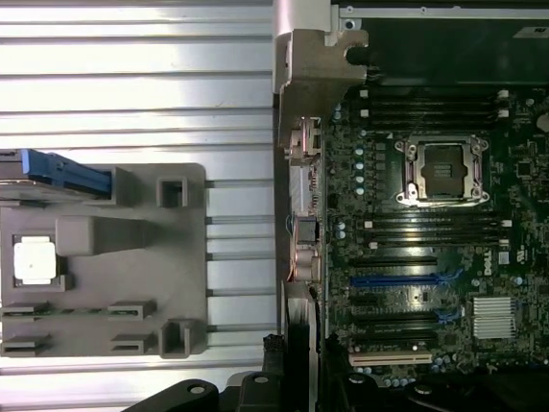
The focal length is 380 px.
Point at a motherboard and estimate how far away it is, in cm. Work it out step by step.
Position in the image: (446, 186)
Edges: (440, 372), (447, 91)
Size in the image = sqrt((447 - 440)^2 + (372 - 91)^2) = 281 px
Actual size: about 30.1 cm
Depth = focal length * actual size / size in the image = 380 * 30.1 / 281 = 40.7 cm
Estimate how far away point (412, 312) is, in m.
0.41
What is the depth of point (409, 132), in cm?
40.2
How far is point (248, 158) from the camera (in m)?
0.41
